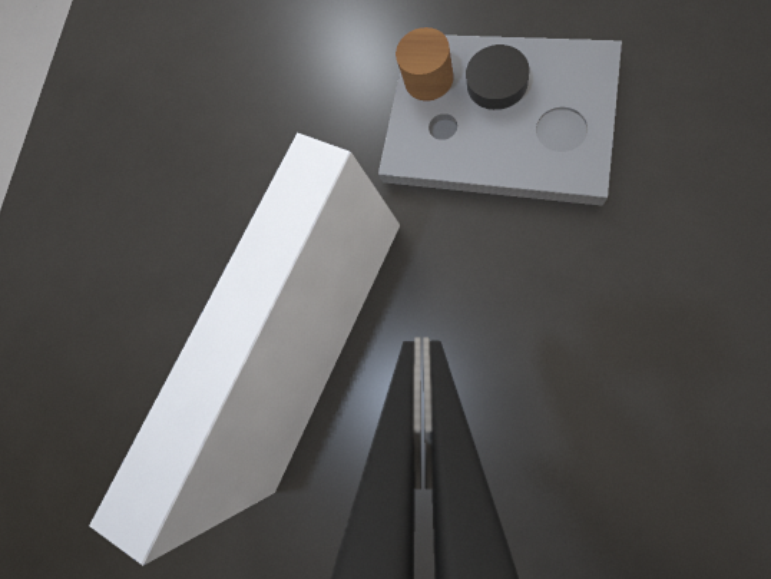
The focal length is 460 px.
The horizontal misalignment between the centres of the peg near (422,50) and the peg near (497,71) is 5.4 cm.
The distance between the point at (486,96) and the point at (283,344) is 22.1 cm.
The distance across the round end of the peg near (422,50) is 3.9 cm.
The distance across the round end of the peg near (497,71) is 4.6 cm.
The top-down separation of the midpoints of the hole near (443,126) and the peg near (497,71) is 5.3 cm.
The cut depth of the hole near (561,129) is 0.3 cm.
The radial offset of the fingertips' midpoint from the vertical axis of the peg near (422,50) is 22.1 cm.
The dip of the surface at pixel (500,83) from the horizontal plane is 0°.
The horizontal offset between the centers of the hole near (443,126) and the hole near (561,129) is 8.7 cm.
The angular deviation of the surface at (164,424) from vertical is 90°.
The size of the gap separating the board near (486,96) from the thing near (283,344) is 2.7 cm.
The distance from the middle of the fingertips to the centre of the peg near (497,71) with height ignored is 21.2 cm.
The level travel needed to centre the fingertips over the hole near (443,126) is 17.7 cm.
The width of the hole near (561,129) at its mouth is 3.6 cm.
